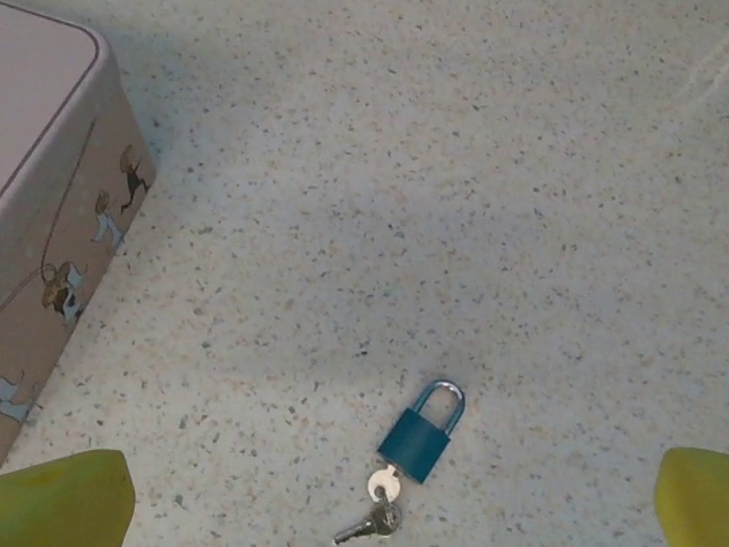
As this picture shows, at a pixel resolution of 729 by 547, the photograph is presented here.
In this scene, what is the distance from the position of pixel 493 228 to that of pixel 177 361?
0.589ft

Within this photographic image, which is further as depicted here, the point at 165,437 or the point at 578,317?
the point at 578,317

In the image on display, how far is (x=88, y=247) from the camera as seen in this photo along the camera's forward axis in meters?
0.236

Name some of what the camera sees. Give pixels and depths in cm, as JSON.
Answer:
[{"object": "padlock", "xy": [422, 438], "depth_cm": 23.4}, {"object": "pink box", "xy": [19, 262], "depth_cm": 19.4}, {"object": "key", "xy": [376, 519], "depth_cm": 22.6}, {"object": "table", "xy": [558, 154], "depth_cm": 32.3}]

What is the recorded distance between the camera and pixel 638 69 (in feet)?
1.192

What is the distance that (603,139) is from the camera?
1.090 ft

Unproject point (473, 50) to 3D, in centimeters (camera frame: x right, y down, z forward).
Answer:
(7.3, -14.9, 35.1)

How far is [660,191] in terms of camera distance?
0.320 metres

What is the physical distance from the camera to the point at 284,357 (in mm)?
252

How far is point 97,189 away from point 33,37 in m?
0.061

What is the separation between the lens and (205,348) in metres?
0.250

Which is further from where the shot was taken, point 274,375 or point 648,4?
point 648,4

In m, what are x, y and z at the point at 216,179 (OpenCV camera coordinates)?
(-0.080, -0.050, 0.288)

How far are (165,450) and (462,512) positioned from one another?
0.438 ft

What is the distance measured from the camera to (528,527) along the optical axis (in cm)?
23.2

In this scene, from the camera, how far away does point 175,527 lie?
0.715 ft

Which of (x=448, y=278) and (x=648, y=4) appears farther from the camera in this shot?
(x=648, y=4)

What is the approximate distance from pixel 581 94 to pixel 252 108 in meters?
0.214
